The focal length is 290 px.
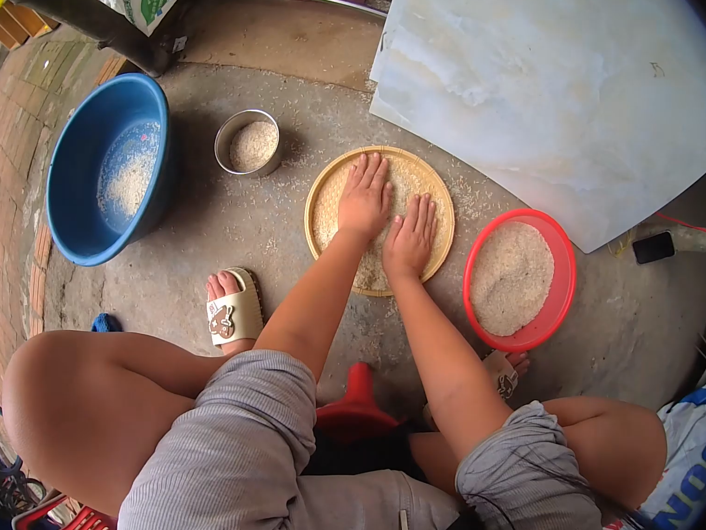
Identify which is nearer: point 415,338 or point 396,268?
point 415,338

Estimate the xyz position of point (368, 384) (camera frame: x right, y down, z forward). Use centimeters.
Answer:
(3.0, 22.2, 50.1)

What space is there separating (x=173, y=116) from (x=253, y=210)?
0.318 metres

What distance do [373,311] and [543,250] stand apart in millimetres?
375

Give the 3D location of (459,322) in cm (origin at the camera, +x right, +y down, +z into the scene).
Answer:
(21.8, 11.5, 54.5)

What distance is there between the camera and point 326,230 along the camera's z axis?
1.698ft

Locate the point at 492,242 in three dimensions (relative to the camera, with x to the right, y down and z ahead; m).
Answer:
(0.266, -0.043, 0.499)

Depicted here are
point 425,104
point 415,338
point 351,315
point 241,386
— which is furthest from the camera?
point 351,315

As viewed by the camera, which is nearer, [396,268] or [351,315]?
[396,268]

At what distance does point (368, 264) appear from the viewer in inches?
20.55

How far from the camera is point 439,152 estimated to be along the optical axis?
506 mm

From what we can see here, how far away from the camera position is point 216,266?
0.530 m

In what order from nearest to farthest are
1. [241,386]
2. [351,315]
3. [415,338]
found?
[241,386]
[415,338]
[351,315]

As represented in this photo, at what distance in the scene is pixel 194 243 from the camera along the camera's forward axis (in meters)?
0.528

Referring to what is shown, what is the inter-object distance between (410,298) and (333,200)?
0.229 meters

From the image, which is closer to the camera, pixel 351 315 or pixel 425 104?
pixel 425 104

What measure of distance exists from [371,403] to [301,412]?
0.956 ft

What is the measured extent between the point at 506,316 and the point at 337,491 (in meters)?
0.461

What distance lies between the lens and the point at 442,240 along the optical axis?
51.6 centimetres

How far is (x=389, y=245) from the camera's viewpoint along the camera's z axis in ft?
1.589

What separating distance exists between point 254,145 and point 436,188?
0.352 metres

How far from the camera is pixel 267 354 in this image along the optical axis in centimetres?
24.0

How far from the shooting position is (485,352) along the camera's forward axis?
53.9 centimetres
